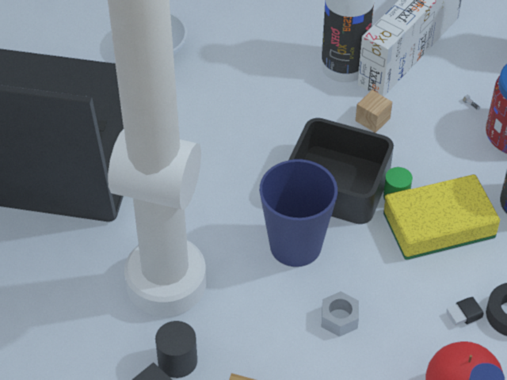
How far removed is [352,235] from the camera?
1.379 meters

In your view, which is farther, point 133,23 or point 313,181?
point 313,181

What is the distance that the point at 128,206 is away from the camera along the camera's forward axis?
4.611 ft

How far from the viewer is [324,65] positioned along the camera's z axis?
152.8 cm

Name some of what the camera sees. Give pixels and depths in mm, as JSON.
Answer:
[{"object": "tray", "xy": [348, 165], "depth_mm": 1441}, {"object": "plug", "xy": [465, 311], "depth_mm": 1300}]

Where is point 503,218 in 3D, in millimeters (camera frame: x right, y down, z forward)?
(283, 32, 1395)

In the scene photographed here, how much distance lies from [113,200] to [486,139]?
0.448m

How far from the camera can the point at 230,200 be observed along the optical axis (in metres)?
1.411

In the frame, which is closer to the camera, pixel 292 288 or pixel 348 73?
pixel 292 288

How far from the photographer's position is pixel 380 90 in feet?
4.935

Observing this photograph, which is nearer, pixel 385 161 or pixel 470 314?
pixel 470 314

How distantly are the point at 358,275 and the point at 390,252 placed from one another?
49 mm

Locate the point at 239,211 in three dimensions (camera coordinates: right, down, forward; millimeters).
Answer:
(-16, 25, 1401)

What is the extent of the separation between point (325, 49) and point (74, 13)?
34.2cm

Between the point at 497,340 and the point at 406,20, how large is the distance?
413 mm

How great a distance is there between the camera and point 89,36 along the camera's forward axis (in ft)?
5.187

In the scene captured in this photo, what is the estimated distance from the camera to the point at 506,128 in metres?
1.419

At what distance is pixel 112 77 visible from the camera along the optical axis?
1.517 m
